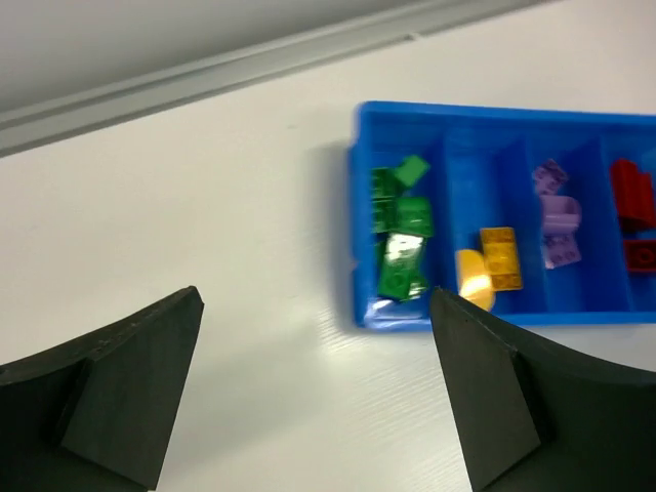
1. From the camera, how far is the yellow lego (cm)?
40.1 centimeters.
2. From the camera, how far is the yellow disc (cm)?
37.1 centimeters.
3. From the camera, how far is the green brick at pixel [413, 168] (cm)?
39.4 centimeters.
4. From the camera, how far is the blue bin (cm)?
43.6 centimeters.
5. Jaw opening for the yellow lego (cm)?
3.2 centimeters.
